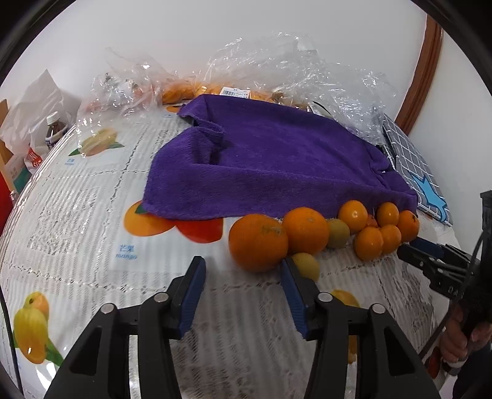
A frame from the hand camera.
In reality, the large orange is 4 cm wide.
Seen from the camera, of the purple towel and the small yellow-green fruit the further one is the purple towel.
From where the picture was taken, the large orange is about 11 cm away.
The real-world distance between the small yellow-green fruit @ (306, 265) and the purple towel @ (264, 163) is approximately 13 cm.
